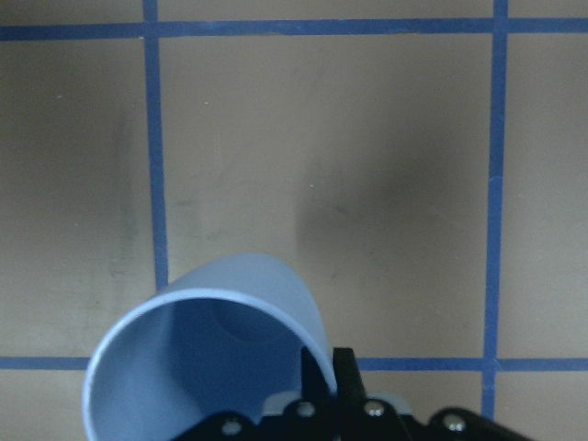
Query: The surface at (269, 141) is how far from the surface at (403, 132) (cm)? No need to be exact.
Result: roughly 9 cm
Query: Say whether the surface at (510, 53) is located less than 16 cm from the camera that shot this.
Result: nope
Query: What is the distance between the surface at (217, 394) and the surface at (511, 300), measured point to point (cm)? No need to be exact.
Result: roughly 22 cm
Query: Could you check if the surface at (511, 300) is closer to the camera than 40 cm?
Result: yep
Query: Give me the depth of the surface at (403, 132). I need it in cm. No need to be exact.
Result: roughly 29 cm
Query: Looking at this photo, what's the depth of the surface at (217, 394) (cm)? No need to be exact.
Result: roughly 19 cm
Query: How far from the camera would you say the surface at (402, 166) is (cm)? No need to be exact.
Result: roughly 30 cm
